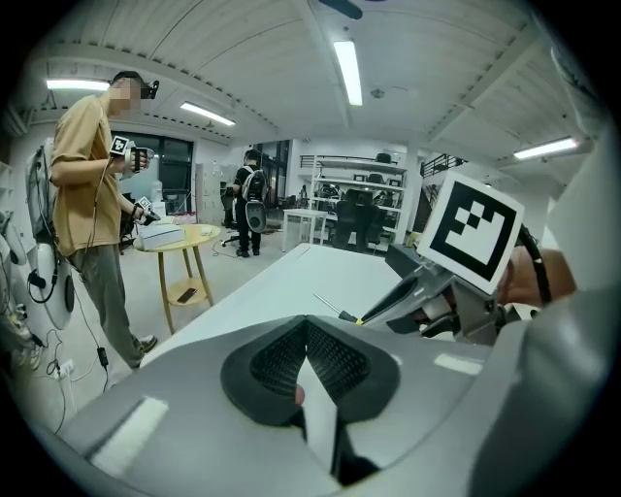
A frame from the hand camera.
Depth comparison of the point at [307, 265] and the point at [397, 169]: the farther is the point at [397, 169].
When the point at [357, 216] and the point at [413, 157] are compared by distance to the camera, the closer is the point at [357, 216].
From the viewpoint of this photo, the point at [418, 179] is 392 cm away.
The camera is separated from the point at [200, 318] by 19 cm.
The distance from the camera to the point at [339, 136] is 300 cm.
